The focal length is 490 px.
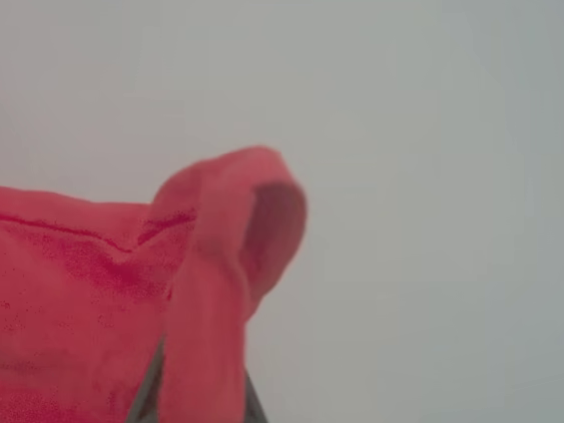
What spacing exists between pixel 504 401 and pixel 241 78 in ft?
0.980

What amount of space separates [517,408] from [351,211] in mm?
204

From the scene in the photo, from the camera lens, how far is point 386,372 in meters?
0.363

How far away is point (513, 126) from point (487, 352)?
0.506 feet

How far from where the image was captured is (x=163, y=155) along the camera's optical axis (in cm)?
30.4

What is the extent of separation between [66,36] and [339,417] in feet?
1.138

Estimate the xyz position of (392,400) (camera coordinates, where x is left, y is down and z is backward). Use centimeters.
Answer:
(-8.1, 14.1, -37.2)

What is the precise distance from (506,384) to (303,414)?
14.4cm

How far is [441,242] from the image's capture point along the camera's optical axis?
32.8 centimetres

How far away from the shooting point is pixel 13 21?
334 millimetres

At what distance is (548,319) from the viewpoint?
0.356 metres

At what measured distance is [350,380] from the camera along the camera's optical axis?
0.365m

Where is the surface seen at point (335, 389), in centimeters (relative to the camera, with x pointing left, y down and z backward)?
(-4.0, 13.3, -36.7)

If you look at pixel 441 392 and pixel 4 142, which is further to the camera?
pixel 441 392

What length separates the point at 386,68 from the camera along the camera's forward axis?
0.358m

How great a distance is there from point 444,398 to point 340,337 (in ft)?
0.309

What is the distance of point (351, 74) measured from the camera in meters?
0.356

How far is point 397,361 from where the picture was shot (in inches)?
14.18

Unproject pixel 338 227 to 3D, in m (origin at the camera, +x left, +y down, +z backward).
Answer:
(-0.035, 0.011, -0.320)
